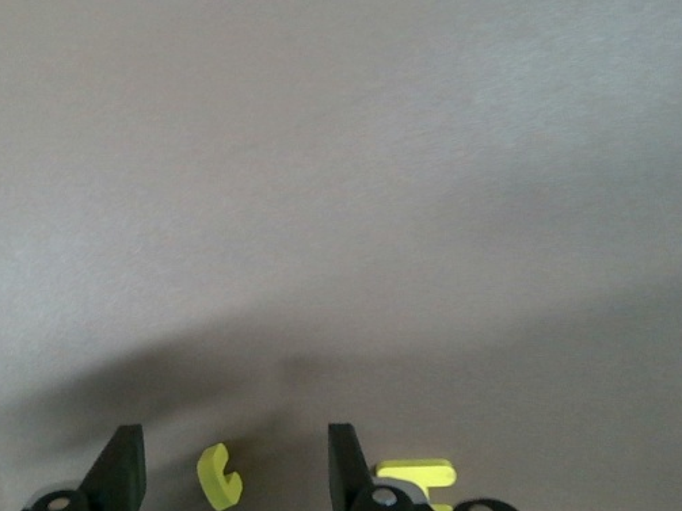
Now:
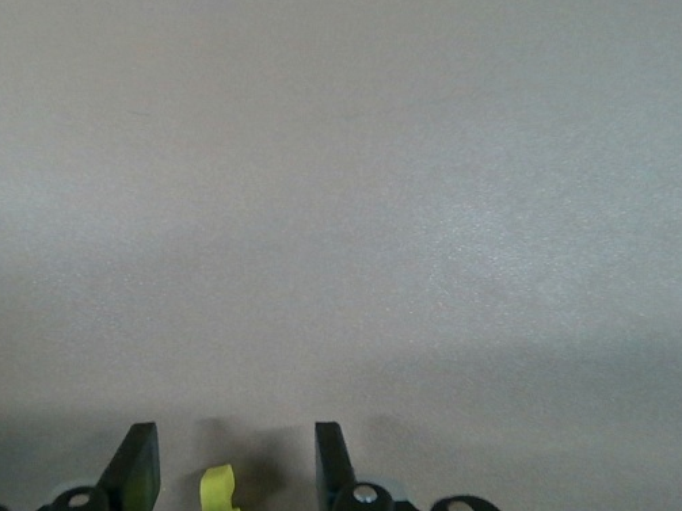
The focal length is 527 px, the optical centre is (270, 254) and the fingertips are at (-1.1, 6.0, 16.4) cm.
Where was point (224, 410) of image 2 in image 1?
[217, 391]
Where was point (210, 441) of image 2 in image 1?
[204, 416]
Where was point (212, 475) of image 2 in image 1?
[204, 454]
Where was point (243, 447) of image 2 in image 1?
[239, 418]
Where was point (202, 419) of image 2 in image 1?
[194, 401]
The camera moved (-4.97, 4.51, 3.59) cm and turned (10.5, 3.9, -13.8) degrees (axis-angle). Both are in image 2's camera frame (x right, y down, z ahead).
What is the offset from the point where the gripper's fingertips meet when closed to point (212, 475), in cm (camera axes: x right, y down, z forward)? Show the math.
In image 1: (204, 454)
Lens distortion: small
Without the rotation = (204, 454) rotated by (-10.5, -3.9, 13.8) degrees = (96, 548)
Shift in x = 96 - 212 = -116 px
Pixels from centre = 96 - 270 = -174 px
Depth = (focal length * move right - pixels from centre * move ahead) / shift = (527 * (-4.97) - (-174) * 3.59) / (-116) = (-2619.19 - (-624.66)) / (-116) = -1994.53 / (-116) = 17.2 cm
Right of the camera = (x - centre x) * depth / focal length = (212 - 270) * 17.2 / 527 = -1.9 cm
Down from the camera = (y - centre y) * depth / focal length = (475 - 254) * 17.2 / 527 = 7.2 cm
From the fingertips = (right, down, depth) - fingertips = (-1.9, 7.2, 17.2) - (-1.1, 6.0, 16.4) = (-0.8, 1.2, 0.8) cm
Is that point where the fingertips would close? maybe
